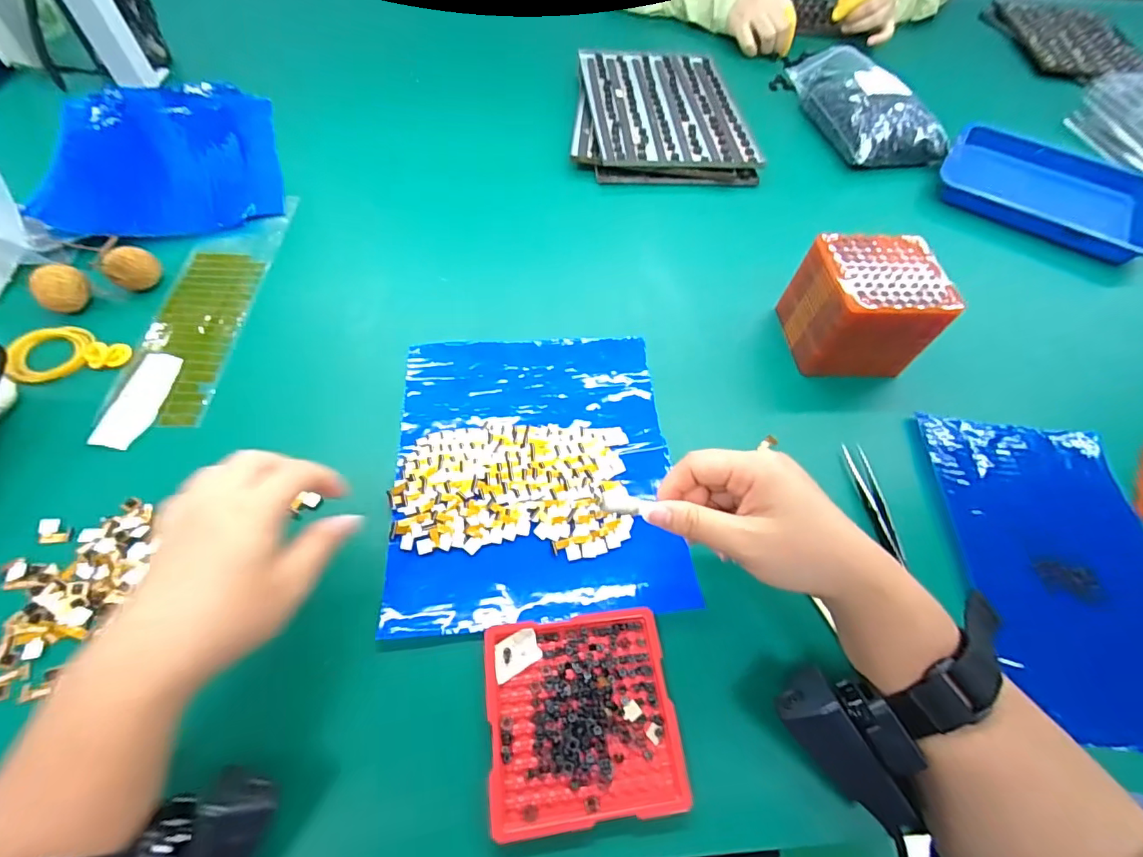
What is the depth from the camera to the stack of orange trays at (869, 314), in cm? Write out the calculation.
Edge pixels: (776, 305), (964, 305)
Actual size across the view ≈ 15.6 cm
Apparent size = 964 − 776 = 188 px
Focal length ≈ 510 px
Depth = focal length × actual size / apparent size = 510 × 15.6 / 188 = 42.3 cm
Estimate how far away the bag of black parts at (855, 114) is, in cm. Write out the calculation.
Edge pixels: (823, 49), (923, 166)
Actual size across the view ≈ 18.8 cm
Apparent size = √((923 − 823)² + (166 − 49)²) = 154 px
Depth = focal length × actual size / apparent size = 510 × 18.8 / 154 = 62.3 cm
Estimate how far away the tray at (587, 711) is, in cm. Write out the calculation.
Edge pixels: (553, 622), (589, 829)
Actual size across the view ≈ 11.5 cm
Apparent size = √((589 − 553)² + (829 − 622)²) = 210 px
Depth = focal length × actual size / apparent size = 510 × 11.5 / 210 = 27.9 cm
